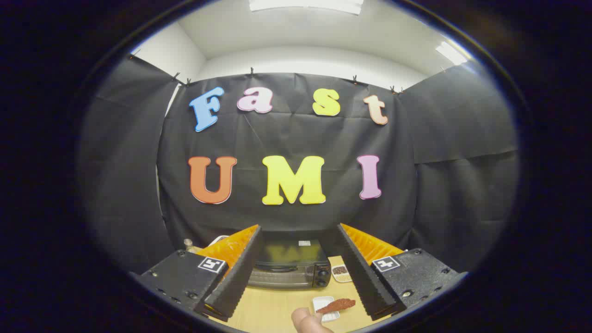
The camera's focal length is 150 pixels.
Locate the toaster oven with one point. -> (287,263)
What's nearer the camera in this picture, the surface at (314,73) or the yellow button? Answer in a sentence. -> The camera can't see the yellow button from here.
I'd like the distance from the camera to the surface at (319,170). Answer in a sentence. -> Relative to the camera, the surface at (319,170) sits at a depth of 83.8 cm.
